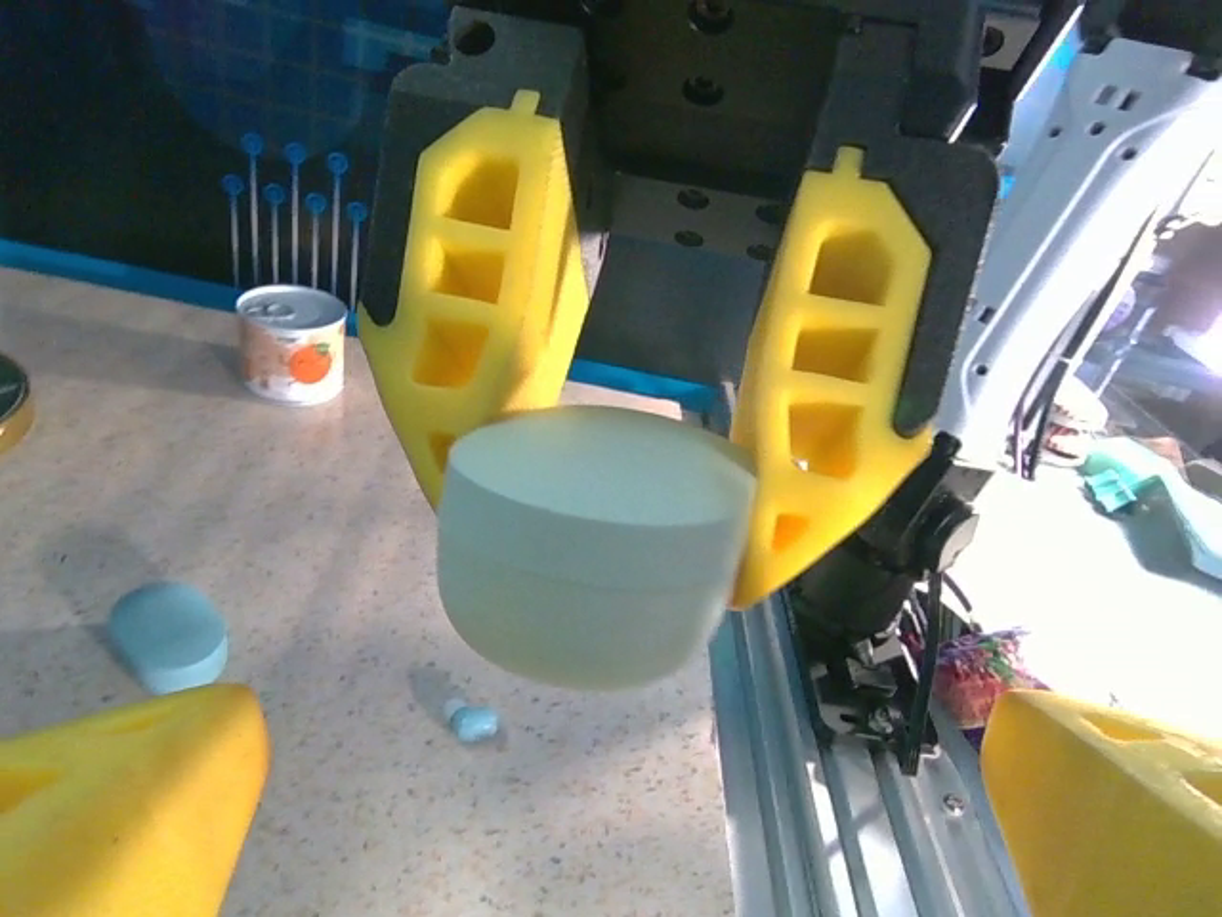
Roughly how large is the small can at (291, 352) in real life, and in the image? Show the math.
True size ≈ 9.4 cm
Edges: (291, 285), (291, 405)
Size in the image = 405 - 285 = 120 px
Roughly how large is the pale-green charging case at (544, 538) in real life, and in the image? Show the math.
True size ≈ 3.7 cm
Edges: (438, 517), (734, 576)
Size in the image = √((734 - 438)² + (576 - 517)²) = 302 px
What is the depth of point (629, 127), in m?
0.13
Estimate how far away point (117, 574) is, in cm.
38.8
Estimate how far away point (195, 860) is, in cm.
8.2
